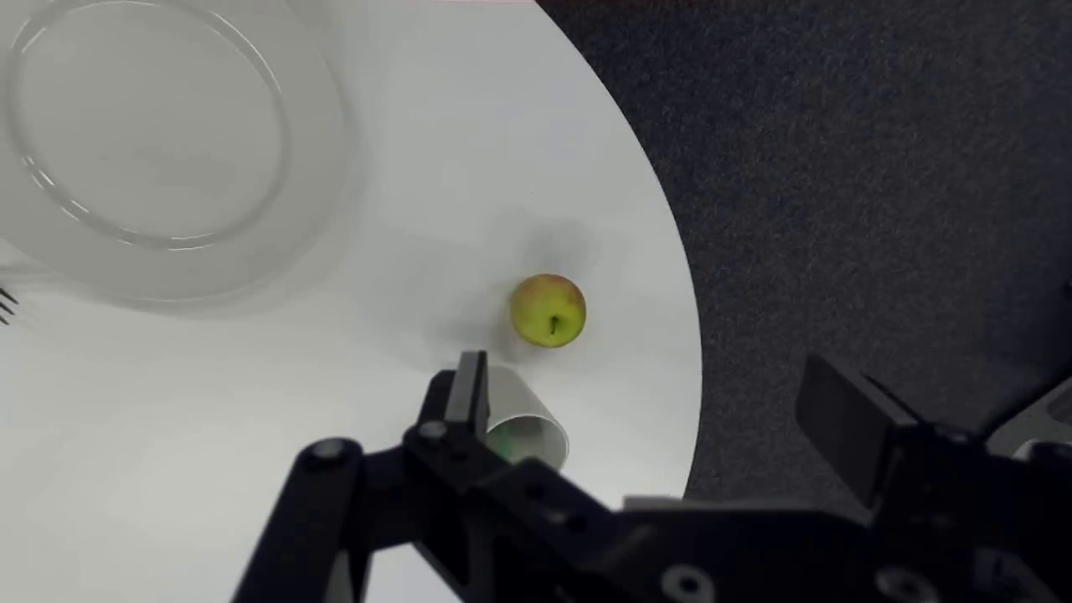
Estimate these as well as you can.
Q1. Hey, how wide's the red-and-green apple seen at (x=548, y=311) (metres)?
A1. About 0.071 m, judging by the image.

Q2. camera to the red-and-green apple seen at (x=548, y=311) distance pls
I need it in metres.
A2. Around 0.502 m.

